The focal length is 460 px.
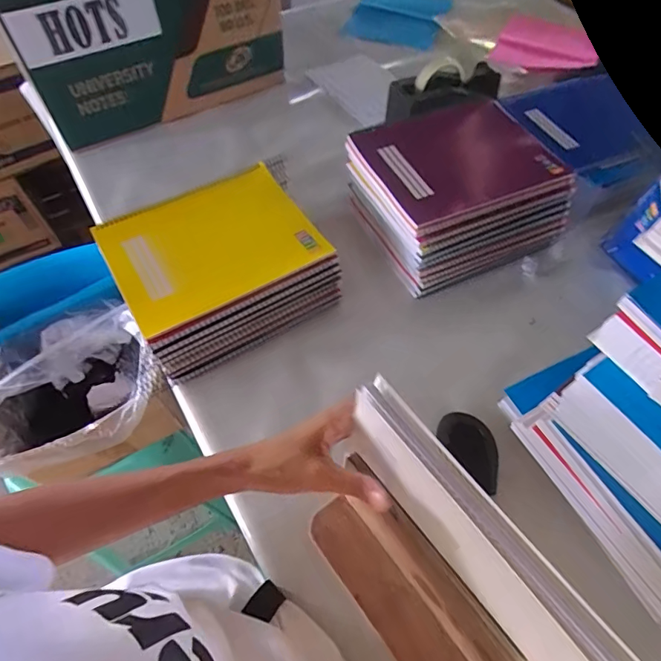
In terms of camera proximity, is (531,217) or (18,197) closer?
(531,217)

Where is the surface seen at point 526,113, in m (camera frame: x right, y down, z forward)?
(0.311, -0.344, 0.731)

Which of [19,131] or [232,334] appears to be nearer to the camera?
[232,334]

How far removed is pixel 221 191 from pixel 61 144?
21.48 inches

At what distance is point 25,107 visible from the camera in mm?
1125

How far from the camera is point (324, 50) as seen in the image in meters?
1.035

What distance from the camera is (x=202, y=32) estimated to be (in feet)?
2.372

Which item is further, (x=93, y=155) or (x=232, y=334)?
(x=93, y=155)

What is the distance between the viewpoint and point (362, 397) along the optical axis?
352mm

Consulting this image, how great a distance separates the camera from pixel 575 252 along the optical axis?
0.671 metres

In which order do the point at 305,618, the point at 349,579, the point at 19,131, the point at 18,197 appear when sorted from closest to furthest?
the point at 305,618 < the point at 349,579 < the point at 19,131 < the point at 18,197

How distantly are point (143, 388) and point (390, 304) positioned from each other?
0.358 m

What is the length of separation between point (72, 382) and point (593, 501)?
0.730m

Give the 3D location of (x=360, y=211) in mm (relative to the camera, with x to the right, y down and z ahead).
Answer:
(44, -174, 673)

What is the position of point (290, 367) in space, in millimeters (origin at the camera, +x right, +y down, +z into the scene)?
(-53, 48, 599)

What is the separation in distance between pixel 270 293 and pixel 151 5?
1.573 ft

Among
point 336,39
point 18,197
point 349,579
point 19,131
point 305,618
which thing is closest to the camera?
point 305,618

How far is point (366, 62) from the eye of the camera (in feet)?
2.802

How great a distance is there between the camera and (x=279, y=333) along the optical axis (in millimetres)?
607

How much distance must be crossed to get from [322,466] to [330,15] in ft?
3.306

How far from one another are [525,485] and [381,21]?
0.975 metres

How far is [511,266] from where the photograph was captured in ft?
2.147

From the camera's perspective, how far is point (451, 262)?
0.607 m
